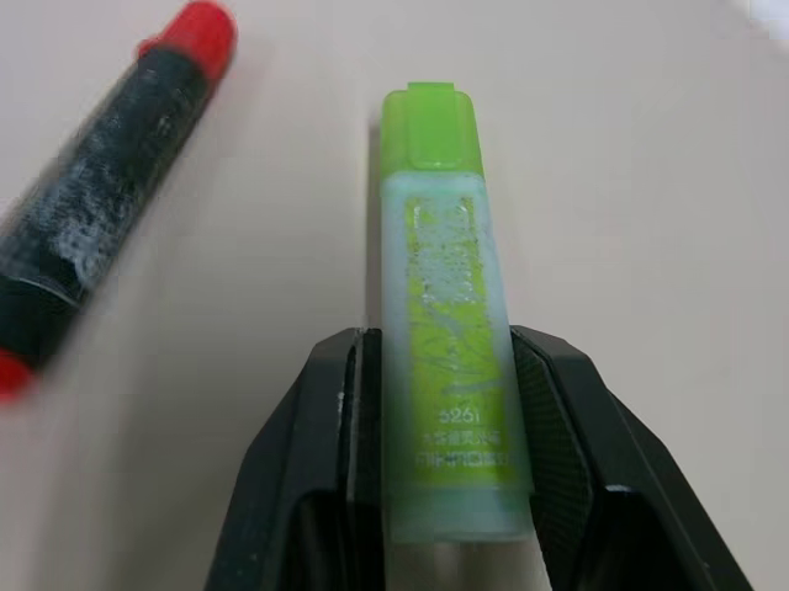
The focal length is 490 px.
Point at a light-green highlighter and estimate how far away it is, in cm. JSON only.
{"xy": [456, 456], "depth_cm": 7.6}
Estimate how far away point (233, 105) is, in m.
0.136
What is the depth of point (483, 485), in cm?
7.4
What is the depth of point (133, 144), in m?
0.108
